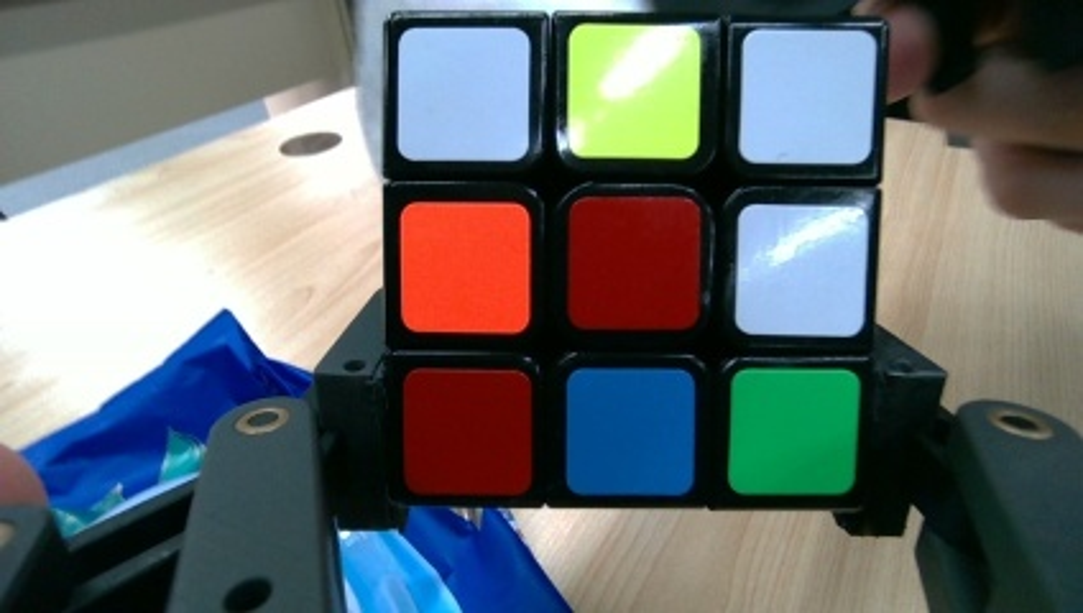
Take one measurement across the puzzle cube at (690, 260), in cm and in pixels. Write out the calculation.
True span: about 6.3 cm
Edge pixels: (386, 257), (873, 262)
Apparent span = sqrt((873 - 386)^2 + (262 - 257)^2) = 487 px
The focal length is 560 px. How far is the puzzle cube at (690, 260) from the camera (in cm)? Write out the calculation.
Depth = focal length * true span / apparent span = 560 * 6.3 / 487 = 7.2 cm
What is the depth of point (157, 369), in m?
0.196
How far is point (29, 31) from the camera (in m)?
1.114
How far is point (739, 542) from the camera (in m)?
0.174
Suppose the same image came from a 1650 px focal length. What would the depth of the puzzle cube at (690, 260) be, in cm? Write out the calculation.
Depth = focal length * true span / apparent span = 1650 * 6.3 / 487 = 21.3 cm
